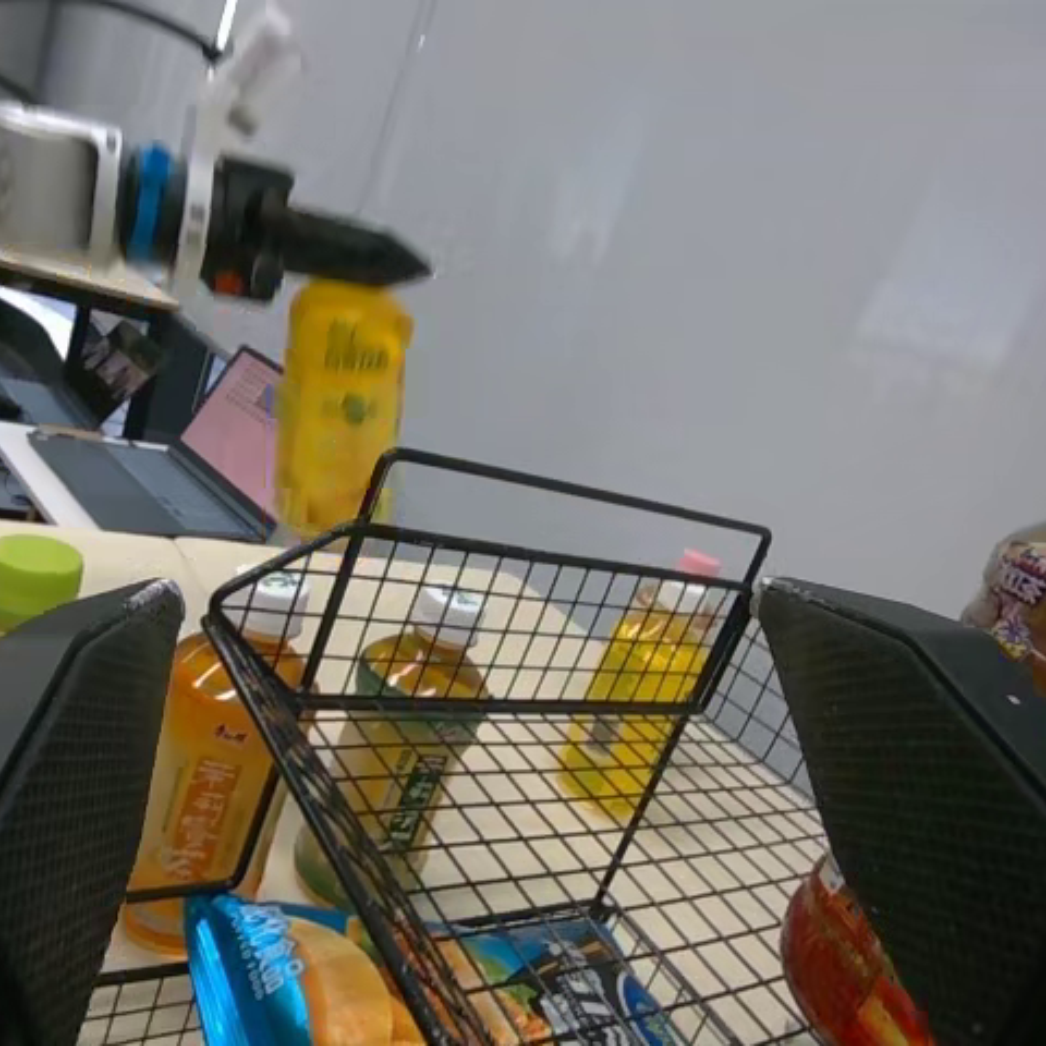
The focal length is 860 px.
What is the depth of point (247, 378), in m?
1.354
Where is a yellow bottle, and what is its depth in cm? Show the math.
Position in the image: (349, 332)
Opposite edges: (278, 404), (397, 420)
Size in the image = sqrt((397 - 278)^2 + (420 - 404)^2) = 120 px
Actual size ≈ 5.7 cm
Distance from the camera = focal length * actual size / size in the image = 860 * 5.7 / 120 = 40.9 cm
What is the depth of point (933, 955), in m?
0.072
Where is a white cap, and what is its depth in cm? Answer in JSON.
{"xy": [445, 615], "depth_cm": 35.2}
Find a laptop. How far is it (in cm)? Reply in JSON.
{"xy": [203, 484], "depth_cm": 127.6}
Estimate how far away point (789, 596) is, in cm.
9.7
